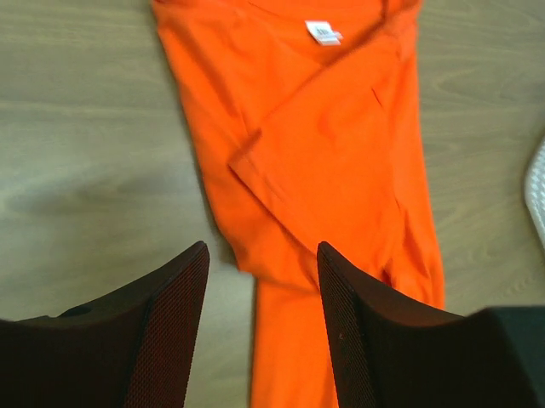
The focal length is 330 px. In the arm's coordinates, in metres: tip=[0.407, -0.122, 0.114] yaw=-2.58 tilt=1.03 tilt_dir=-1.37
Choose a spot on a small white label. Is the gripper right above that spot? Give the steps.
Small white label: at (320, 30)
Where the gripper would land: (196, 237)
Error right in the image ≈ 0.102 m
Error up in the image ≈ 0.173 m
Image right, in the arm's axes = (cos(yaw), sin(yaw)) = (cos(-2.58), sin(-2.58)) = (-0.846, -0.533)
Image up, in the arm's axes = (-sin(yaw), cos(yaw)) = (0.533, -0.846)
Move = error right * image right + error up * image up = 0.102 * (-0.846, -0.533) + 0.173 * (0.533, -0.846) = (0.006, -0.201) m
New position = tip + move = (0.407, -0.122) + (0.006, -0.201) = (0.413, -0.323) m
Distance to move = sqrt(0.006^2 + (-0.201)^2) = 0.201 m
Lined up (within 0.02 m)? 0.201 >= 0.02, so no
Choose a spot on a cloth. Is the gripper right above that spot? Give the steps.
Cloth: at (305, 127)
Where the gripper would land: (196, 237)
Error right in the image ≈ 0.087 m
Error up in the image ≈ 0.088 m
Image right, in the arm's axes = (cos(yaw), sin(yaw)) = (cos(-2.58), sin(-2.58)) = (-0.846, -0.533)
Image up, in the arm's axes = (-sin(yaw), cos(yaw)) = (0.533, -0.846)
Move = error right * image right + error up * image up = 0.087 * (-0.846, -0.533) + 0.088 * (0.533, -0.846) = (-0.027, -0.121) m
New position = tip + move = (0.407, -0.122) + (-0.027, -0.121) = (0.380, -0.243) m
Distance to move = sqrt((-0.027)^2 + (-0.121)^2) = 0.124 m
Lined up (within 0.02 m)? 0.124 >= 0.02, so no
